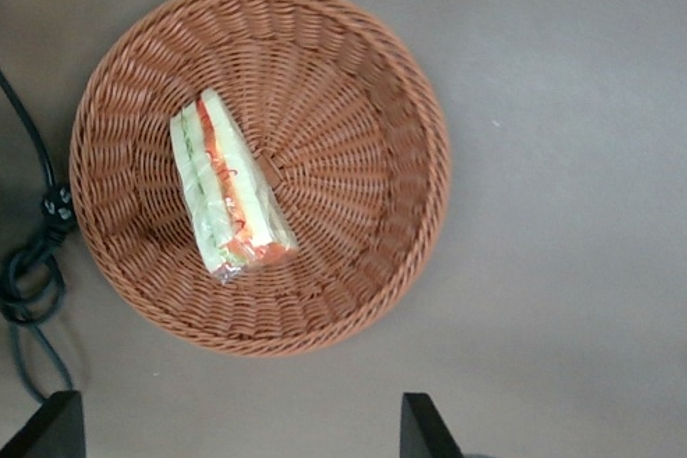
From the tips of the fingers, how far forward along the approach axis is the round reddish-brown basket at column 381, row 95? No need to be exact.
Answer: Roughly 0.29 meters ahead of the tips.
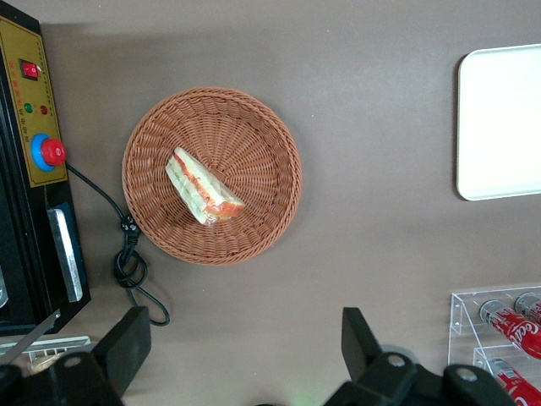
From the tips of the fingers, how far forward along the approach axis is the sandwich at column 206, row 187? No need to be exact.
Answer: Roughly 0.34 meters ahead of the tips.
